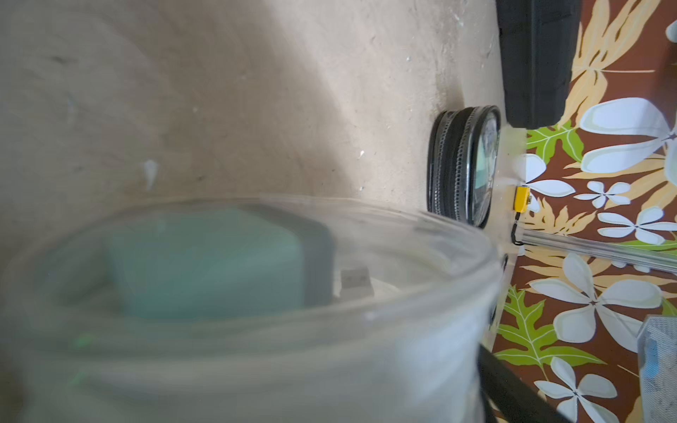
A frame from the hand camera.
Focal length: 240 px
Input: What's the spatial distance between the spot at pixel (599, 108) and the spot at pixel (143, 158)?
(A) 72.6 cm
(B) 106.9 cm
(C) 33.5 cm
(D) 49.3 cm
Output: (A)
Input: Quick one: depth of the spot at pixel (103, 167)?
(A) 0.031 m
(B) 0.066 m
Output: (B)
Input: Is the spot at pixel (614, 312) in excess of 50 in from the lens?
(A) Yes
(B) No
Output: (B)
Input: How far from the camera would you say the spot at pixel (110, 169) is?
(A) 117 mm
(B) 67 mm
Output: (B)
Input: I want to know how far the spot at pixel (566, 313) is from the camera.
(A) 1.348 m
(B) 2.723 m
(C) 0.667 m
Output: (C)
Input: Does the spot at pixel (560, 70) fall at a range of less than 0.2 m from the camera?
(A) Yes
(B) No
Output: (B)
